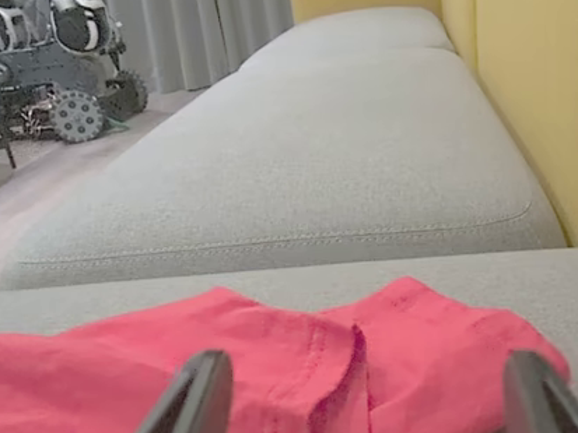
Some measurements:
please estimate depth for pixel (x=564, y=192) 663 mm.
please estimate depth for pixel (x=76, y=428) 246 mm.
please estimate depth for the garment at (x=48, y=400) 256 mm.
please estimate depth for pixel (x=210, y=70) 3819 mm.
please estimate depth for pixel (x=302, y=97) 1085 mm.
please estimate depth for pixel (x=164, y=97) 3788 mm.
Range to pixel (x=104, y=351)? 261 mm.
